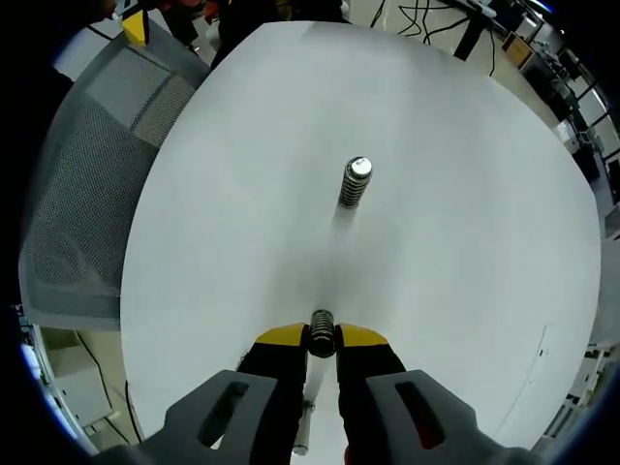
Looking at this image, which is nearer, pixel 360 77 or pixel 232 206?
pixel 232 206

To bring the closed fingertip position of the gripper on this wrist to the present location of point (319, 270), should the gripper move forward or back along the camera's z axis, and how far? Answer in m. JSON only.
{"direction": "forward", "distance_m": 0.025}

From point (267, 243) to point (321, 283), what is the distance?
0.166ft

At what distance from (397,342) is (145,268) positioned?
9.68 inches

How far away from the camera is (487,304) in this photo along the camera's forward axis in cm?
14.1

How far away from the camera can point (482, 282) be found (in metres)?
0.145

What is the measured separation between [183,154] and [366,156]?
0.611 feet

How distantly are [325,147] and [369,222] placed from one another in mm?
75

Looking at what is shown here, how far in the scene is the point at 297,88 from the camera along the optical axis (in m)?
0.181

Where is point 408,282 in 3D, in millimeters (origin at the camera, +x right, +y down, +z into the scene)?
(71, 36, 148)

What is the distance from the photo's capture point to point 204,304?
14.8 centimetres

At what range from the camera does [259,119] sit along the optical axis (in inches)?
6.87

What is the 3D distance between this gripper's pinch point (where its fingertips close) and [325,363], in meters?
0.040

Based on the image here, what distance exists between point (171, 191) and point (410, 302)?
0.242 metres

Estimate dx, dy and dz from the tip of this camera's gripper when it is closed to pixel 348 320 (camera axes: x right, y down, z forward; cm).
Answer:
(1.9, 0.1, 1.9)

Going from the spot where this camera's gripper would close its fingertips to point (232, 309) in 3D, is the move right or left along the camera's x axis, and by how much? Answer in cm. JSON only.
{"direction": "left", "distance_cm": 7.3}

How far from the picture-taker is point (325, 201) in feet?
0.522

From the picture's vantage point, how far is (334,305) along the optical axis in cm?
14.7

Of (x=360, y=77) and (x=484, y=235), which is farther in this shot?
(x=360, y=77)

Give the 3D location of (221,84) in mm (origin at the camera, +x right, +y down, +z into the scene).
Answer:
(-125, -196, 189)

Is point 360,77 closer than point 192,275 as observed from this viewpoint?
No

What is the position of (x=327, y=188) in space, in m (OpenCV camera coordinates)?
(0.008, -0.039, 0.161)

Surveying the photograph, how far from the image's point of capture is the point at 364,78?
0.183m

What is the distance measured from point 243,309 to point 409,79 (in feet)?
1.022

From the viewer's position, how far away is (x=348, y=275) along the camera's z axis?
0.492 ft
